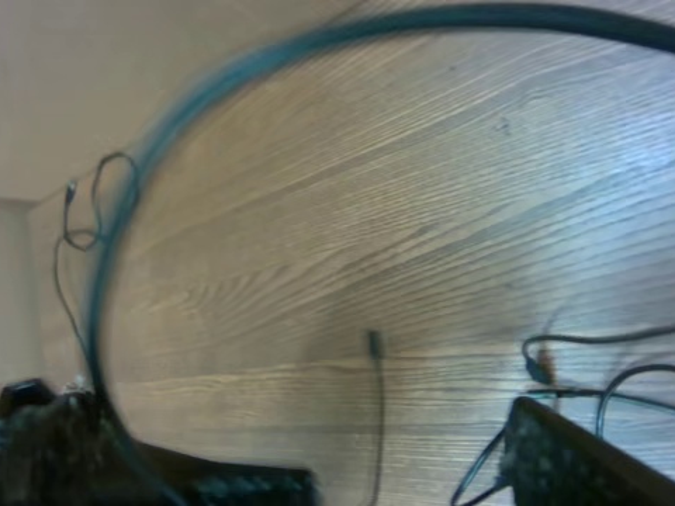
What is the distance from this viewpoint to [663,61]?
1.180ft

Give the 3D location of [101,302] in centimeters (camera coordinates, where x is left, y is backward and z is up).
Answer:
(40.9, -76.4, -8.7)

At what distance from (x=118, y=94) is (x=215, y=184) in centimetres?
17.0

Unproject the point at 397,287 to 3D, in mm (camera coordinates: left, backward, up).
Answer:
(-60, -475, -35)

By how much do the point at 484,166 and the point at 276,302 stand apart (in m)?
0.285

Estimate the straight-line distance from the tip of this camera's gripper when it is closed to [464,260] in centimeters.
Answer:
36.8

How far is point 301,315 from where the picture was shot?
0.540 m

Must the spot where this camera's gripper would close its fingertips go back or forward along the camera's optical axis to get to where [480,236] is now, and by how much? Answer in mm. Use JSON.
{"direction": "forward", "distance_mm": 336}

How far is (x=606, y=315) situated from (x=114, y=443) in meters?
0.375

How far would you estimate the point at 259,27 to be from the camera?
0.502 metres

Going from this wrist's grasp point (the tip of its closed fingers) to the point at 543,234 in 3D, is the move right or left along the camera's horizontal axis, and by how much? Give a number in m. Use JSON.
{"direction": "right", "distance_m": 0.183}

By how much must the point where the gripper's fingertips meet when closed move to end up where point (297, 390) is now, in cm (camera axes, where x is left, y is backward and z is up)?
(4.2, -44.8, -12.9)

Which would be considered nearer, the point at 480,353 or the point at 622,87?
the point at 622,87

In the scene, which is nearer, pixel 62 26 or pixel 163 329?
pixel 62 26

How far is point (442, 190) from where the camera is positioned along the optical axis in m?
0.449

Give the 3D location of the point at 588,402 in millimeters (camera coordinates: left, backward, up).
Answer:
(-205, -387, -123)

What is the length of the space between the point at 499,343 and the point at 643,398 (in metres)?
0.110

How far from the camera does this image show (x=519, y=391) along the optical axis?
1.358 ft

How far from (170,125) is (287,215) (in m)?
0.265

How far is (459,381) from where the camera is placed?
1.451 feet

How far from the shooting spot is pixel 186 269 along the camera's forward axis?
0.647 m

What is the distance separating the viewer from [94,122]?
632 mm

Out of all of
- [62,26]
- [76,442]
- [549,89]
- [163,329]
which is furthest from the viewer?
[163,329]

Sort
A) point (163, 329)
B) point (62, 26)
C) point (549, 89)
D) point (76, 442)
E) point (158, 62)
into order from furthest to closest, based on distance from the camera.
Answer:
point (163, 329) > point (158, 62) > point (62, 26) > point (549, 89) > point (76, 442)

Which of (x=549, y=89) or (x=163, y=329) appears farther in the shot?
(x=163, y=329)

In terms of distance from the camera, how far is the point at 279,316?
21.91 inches

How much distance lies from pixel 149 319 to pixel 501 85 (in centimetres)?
57.9
